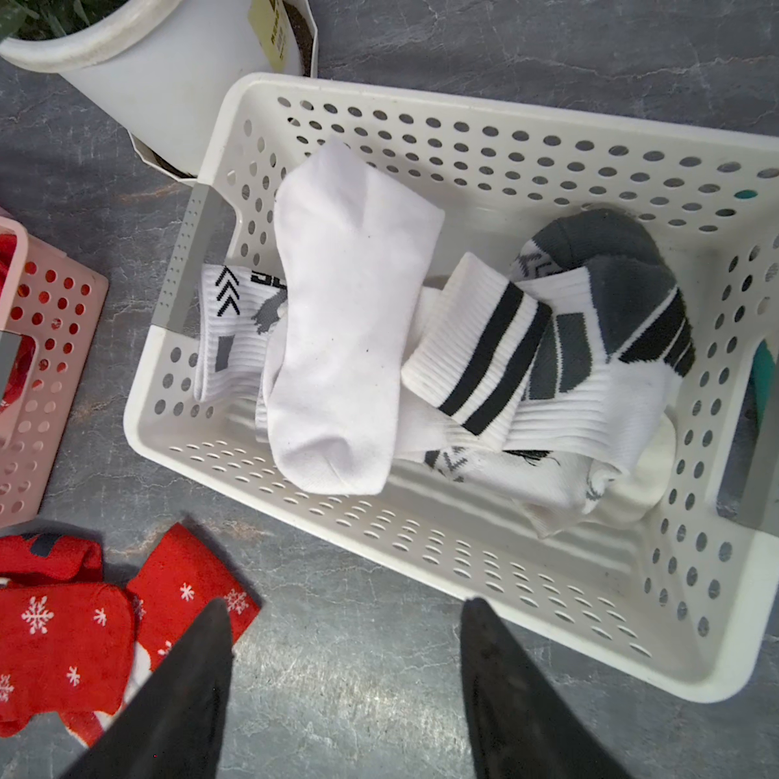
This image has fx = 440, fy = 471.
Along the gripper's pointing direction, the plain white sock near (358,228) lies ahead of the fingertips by 177 mm.
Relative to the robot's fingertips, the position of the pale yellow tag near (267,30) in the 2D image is higher.
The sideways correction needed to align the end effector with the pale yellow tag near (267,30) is 47 mm left.
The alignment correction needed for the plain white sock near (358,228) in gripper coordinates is 7 mm right and 51 mm up.
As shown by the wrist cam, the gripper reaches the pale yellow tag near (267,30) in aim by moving up.
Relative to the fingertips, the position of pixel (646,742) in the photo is lower.
